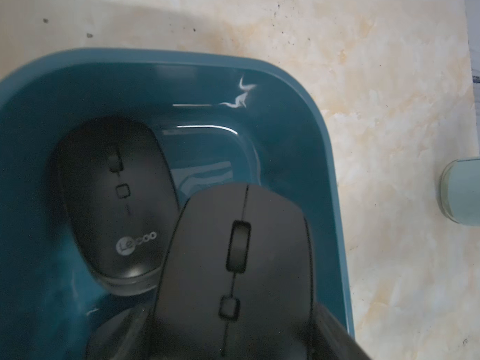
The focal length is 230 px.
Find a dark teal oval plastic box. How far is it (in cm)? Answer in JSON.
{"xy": [234, 120], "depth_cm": 16.6}
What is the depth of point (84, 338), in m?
0.13
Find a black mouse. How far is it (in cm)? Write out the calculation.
Pixel: (116, 184)
Edges: (98, 119), (145, 291)
Size in the image = √((145 - 98)² + (291 - 119)²) = 178 px
Real size ≈ 8.8 cm
Distance = focal length × real size / size in the image = 230 × 8.8 / 178 = 11.4 cm
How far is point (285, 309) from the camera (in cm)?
7.0
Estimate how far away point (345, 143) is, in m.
0.23
